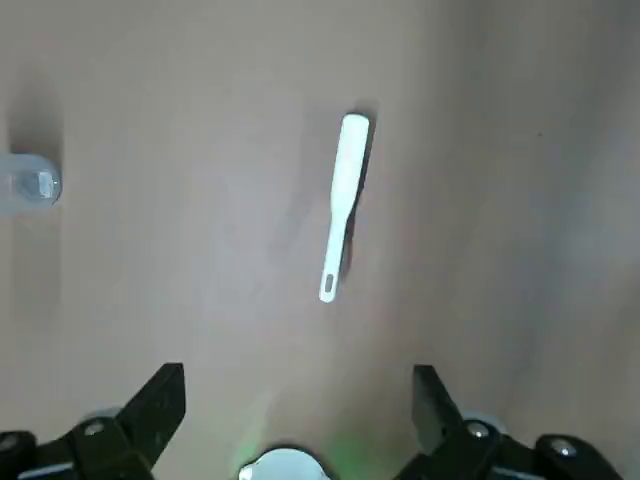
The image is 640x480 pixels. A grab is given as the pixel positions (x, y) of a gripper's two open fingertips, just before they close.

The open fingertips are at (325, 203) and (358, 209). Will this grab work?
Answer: Yes

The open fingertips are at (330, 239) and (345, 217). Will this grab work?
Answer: No

